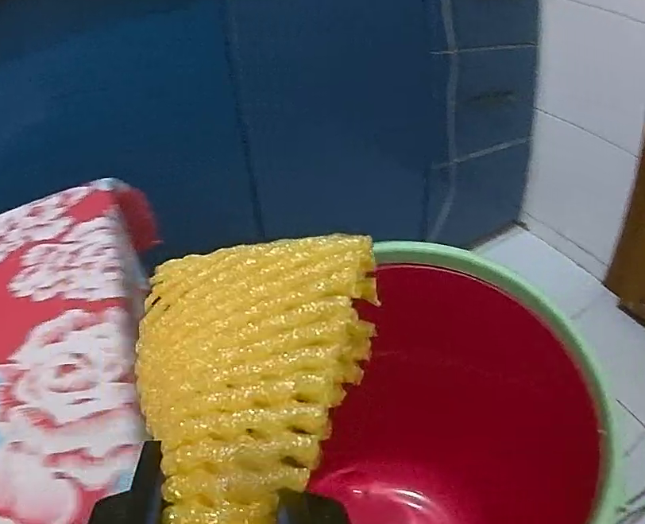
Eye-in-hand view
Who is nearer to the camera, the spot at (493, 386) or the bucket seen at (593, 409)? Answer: the bucket seen at (593, 409)
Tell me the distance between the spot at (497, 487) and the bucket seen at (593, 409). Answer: 15.5 cm
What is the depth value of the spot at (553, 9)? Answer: 93.1 cm
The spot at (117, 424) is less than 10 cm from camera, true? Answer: no
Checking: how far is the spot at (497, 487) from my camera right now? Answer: 35.4 cm
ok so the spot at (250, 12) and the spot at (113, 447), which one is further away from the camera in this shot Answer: the spot at (250, 12)
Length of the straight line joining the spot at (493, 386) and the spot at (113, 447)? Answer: 26.0 cm
